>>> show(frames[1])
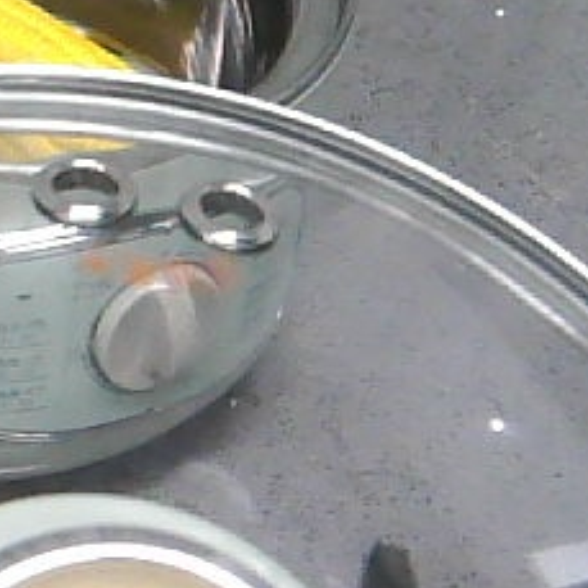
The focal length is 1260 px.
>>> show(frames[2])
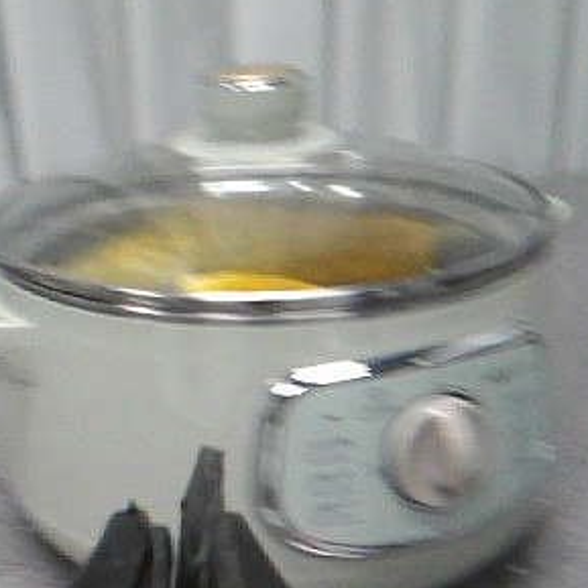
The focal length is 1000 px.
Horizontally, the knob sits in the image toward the right.
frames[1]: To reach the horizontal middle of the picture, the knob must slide right.
